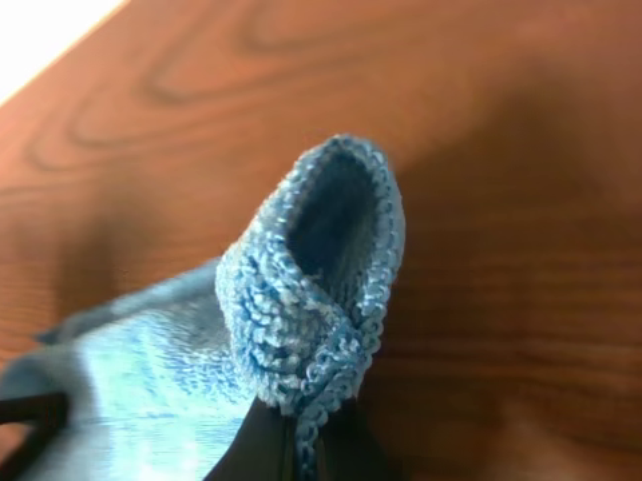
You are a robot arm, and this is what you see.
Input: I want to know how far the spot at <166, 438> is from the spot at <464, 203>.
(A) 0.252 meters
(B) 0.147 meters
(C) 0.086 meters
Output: B
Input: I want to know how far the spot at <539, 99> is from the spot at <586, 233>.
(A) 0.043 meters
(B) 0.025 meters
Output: A
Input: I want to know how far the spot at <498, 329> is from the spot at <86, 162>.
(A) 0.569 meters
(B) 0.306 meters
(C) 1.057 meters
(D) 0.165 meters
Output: B
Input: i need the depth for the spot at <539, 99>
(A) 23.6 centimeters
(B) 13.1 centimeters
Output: B
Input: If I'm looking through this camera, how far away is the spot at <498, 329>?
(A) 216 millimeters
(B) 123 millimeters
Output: B
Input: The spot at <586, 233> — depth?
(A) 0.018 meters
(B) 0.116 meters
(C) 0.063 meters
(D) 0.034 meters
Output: B
